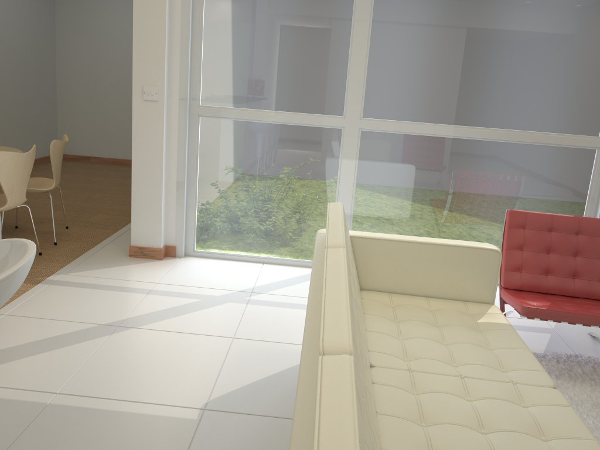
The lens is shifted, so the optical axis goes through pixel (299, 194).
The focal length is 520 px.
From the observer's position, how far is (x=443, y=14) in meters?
3.91

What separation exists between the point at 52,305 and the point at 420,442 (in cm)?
260

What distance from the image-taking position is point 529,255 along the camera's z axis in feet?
10.8

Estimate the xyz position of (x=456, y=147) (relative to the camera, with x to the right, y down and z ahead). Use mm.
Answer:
(1235, -367, 4103)

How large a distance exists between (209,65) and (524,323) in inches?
118

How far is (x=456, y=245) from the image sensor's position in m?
2.70

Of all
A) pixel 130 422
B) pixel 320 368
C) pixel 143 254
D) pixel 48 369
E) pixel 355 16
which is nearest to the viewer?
pixel 320 368

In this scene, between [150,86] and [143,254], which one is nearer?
[150,86]

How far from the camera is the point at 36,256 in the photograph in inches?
163

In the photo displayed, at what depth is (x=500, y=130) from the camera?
4.05m

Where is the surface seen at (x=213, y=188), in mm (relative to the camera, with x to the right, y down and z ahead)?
(-716, -45, 4299)

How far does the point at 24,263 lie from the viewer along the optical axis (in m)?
1.30

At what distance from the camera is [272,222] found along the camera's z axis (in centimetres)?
432

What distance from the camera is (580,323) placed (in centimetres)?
281

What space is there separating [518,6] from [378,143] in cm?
143

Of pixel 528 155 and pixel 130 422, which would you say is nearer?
pixel 130 422

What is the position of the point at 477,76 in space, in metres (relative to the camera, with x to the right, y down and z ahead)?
(1.36, -0.91, 3.98)

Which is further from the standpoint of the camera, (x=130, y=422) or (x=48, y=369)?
(x=48, y=369)

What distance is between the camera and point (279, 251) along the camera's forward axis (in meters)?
4.37

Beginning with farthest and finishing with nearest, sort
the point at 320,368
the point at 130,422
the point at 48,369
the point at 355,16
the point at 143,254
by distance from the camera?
1. the point at 143,254
2. the point at 355,16
3. the point at 48,369
4. the point at 130,422
5. the point at 320,368

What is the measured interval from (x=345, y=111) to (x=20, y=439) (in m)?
2.99

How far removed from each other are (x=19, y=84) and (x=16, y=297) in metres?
4.97

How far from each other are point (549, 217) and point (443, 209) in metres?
1.01
